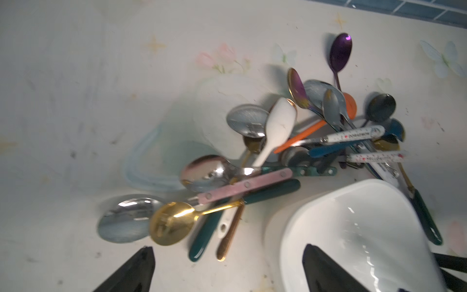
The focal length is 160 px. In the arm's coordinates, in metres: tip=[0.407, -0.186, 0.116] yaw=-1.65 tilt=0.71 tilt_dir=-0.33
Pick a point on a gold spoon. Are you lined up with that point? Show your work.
Gold spoon: at (171, 222)
Going straight down, the gripper lands at: (212, 218)
Gap right in the picture ≈ -0.042 m
Gap up in the picture ≈ 0.001 m
Picture right, in the arm's axes = (cos(yaw), sin(yaw)) = (cos(-1.65), sin(-1.65)) = (-0.079, -0.997)
Picture up, in the arm's axes = (-sin(yaw), cos(yaw)) = (0.997, -0.079)
Move = gap right × picture right + gap up × picture up = -0.042 × (-0.079, -0.997) + 0.001 × (0.997, -0.079) = (0.004, 0.042) m
Target = tip + move = (0.407, -0.186) + (0.004, 0.042) = (0.411, -0.144) m
Distance to move = √(0.004² + 0.042²) = 0.042 m
Lined up (within 0.02 m)? 0.042 ≥ 0.02, so no
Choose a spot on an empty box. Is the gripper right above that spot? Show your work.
Empty box: at (354, 227)
Going straight down, the gripper lands at: (212, 218)
Gap right in the picture ≈ 0.199 m
Gap up in the picture ≈ -0.018 m
Picture right, in the arm's axes = (cos(yaw), sin(yaw)) = (cos(-1.65), sin(-1.65)) = (-0.079, -0.997)
Picture up, in the arm's axes = (-sin(yaw), cos(yaw)) = (0.997, -0.079)
Move = gap right × picture right + gap up × picture up = 0.199 × (-0.079, -0.997) + (-0.018) × (0.997, -0.079) = (-0.034, -0.197) m
Target = tip + move = (0.407, -0.186) + (-0.034, -0.197) = (0.373, -0.383) m
Distance to move = √((-0.034)² + (-0.197)²) = 0.200 m
Lined up (within 0.02 m)? 0.200 ≥ 0.02, so no
